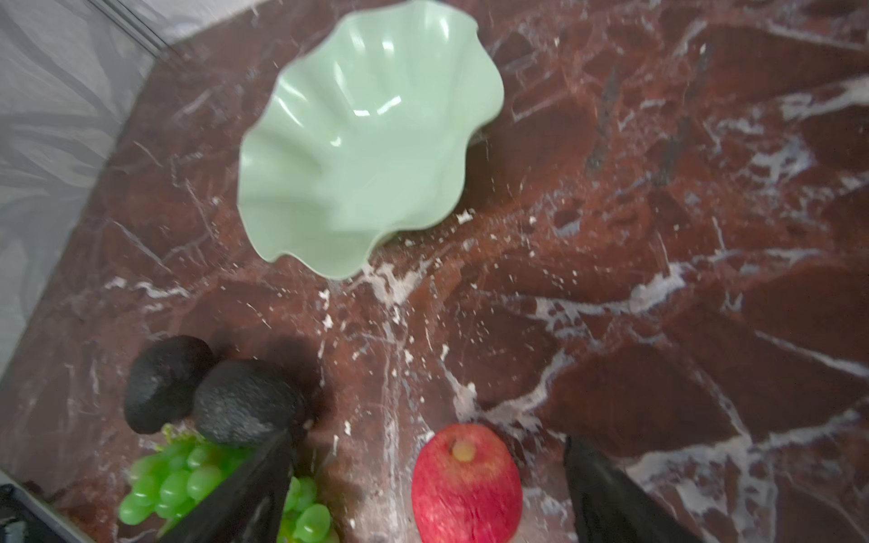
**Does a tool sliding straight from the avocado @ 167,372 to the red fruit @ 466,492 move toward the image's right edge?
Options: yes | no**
yes

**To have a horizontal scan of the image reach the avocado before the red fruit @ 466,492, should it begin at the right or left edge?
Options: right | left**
left

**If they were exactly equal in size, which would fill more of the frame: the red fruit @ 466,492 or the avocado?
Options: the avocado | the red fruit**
the red fruit

